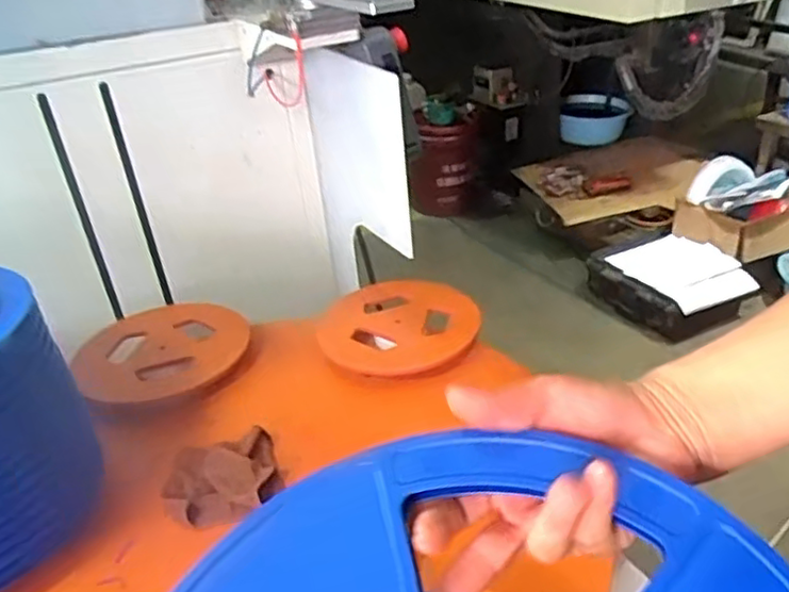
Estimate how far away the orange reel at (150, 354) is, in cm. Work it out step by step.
Edge pixels: (77, 385), (248, 321)
Actual size: about 30.2 cm
Apparent size = sqrt((248 - 77)^2 + (385 - 321)^2) = 183 px
Focal length: about 700 px
Distance from the camera = focal length * actual size / apparent size = 700 * 30.2 / 183 = 115.5 cm
